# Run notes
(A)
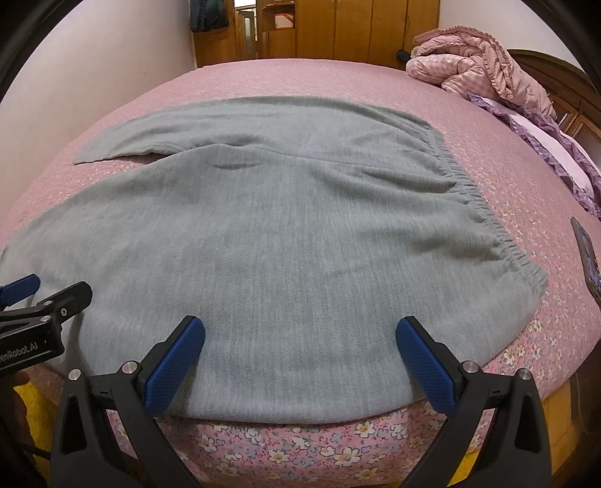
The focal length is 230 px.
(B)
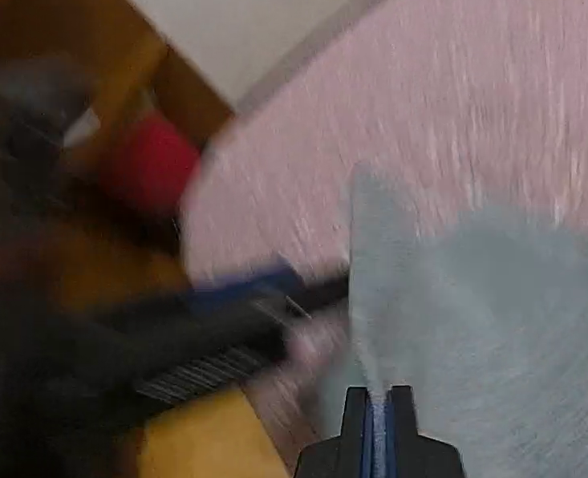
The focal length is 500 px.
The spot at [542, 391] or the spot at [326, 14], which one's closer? The spot at [542, 391].
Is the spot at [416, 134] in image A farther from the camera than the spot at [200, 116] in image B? No.
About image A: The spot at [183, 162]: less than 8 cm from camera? No.
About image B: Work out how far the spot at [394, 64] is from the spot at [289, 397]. 25.9 cm.
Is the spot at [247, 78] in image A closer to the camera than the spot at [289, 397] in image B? No.
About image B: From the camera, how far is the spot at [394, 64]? 36.4 cm.
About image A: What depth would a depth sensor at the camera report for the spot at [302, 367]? 9.5 cm.
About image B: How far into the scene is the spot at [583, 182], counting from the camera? 20.4 cm.
